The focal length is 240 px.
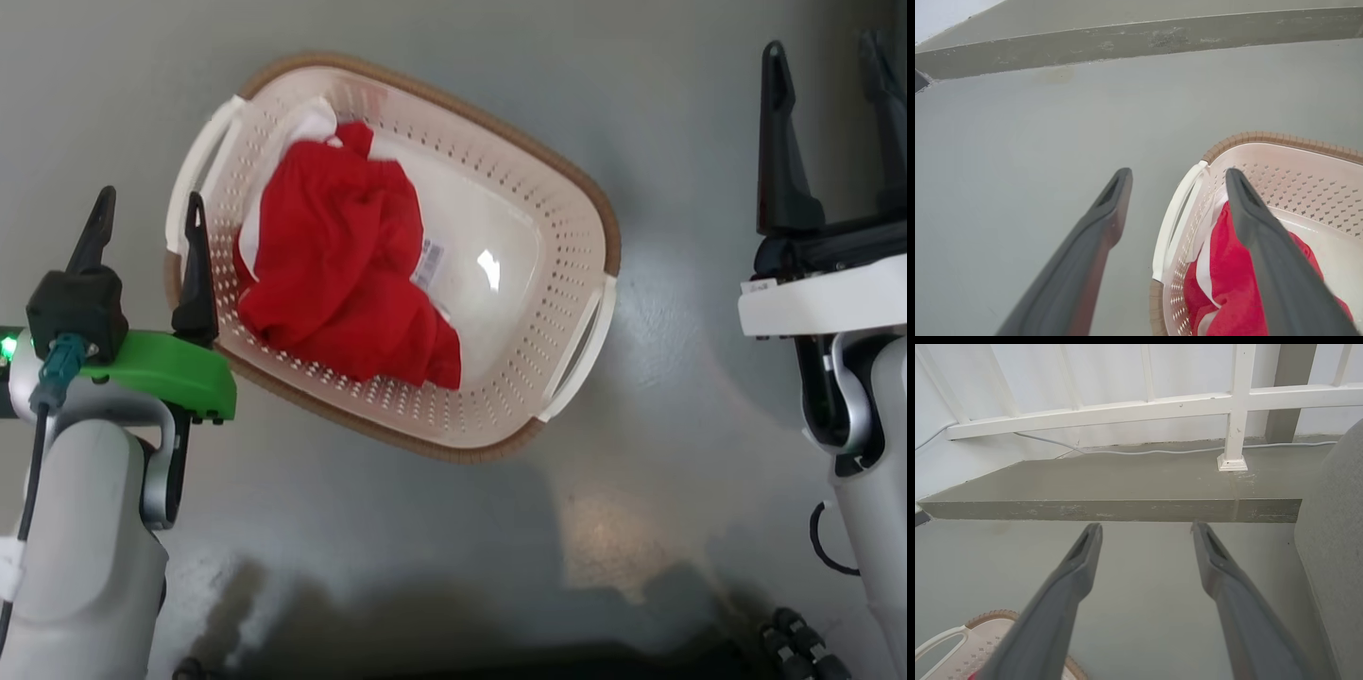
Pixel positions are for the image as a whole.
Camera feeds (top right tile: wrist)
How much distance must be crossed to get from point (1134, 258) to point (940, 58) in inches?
23.92

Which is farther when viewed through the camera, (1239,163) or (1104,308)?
(1104,308)

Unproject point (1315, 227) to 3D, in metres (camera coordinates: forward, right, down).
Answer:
(0.293, 0.240, 0.082)

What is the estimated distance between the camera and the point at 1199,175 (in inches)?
8.84

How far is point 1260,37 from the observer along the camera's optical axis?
1.547 feet

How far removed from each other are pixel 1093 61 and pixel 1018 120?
20.4cm

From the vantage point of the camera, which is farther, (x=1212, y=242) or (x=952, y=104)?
(x=952, y=104)

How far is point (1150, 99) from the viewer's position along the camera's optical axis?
469mm

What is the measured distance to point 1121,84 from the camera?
502mm

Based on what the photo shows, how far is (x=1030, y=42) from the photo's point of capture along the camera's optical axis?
51.7 cm

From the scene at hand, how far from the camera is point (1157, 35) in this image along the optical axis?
485 millimetres

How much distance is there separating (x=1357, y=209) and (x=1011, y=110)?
61.2 centimetres

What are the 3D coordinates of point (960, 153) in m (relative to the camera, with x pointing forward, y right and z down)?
(0.489, -0.340, -0.029)

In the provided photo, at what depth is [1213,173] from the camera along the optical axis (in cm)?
24.3

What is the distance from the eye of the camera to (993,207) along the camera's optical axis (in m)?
0.42

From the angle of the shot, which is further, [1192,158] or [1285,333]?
[1192,158]

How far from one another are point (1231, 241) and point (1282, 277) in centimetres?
18.2

